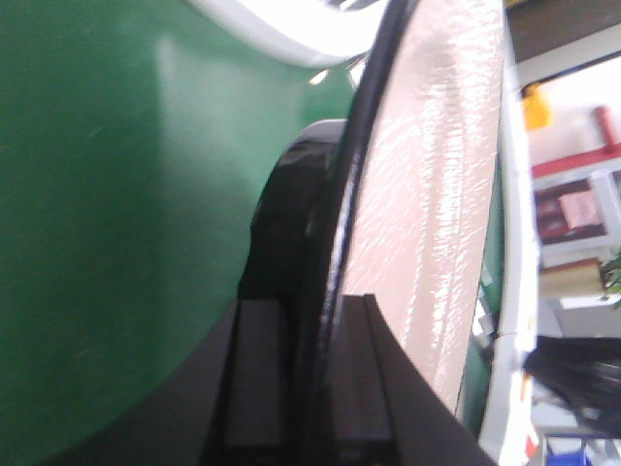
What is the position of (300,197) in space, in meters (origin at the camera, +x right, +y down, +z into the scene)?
(0.000, -0.005, 0.148)

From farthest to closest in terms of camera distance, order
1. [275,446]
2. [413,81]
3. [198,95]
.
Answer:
[198,95] > [413,81] > [275,446]

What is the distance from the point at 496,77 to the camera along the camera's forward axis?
0.840 feet

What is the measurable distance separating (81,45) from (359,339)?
0.917ft

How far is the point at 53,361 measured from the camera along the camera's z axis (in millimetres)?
251

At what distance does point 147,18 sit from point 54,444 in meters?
0.27

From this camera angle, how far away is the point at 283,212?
5.74 inches

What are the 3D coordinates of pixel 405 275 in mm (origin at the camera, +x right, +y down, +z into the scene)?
(52, 30, 236)

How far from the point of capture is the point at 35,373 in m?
0.24

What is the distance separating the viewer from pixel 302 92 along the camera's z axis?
468 mm

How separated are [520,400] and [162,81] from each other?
25.23 inches

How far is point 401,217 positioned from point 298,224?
9.7 cm

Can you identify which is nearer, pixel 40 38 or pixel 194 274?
pixel 40 38

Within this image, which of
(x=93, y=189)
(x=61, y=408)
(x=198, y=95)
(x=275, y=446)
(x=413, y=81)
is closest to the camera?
(x=275, y=446)

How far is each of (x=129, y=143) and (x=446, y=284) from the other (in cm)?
21.6

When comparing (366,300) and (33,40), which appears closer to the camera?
(366,300)

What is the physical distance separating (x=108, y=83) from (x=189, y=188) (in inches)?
3.41

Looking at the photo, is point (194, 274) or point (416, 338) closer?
point (416, 338)

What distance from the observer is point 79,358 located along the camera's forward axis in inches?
10.27

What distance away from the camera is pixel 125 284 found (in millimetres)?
289

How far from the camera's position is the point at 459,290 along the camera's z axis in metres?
0.26

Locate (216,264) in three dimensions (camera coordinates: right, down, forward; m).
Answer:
(-0.059, 0.035, 0.340)

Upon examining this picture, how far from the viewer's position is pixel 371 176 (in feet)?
0.64
